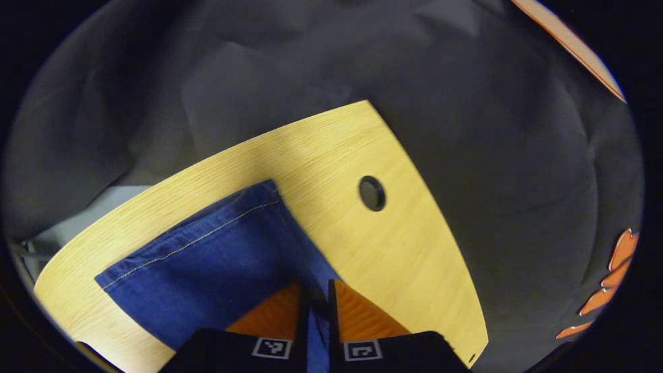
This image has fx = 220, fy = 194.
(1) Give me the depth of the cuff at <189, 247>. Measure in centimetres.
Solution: around 15.3 centimetres
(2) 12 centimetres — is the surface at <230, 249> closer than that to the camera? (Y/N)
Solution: N
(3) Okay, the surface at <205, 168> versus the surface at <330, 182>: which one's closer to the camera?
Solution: the surface at <205, 168>
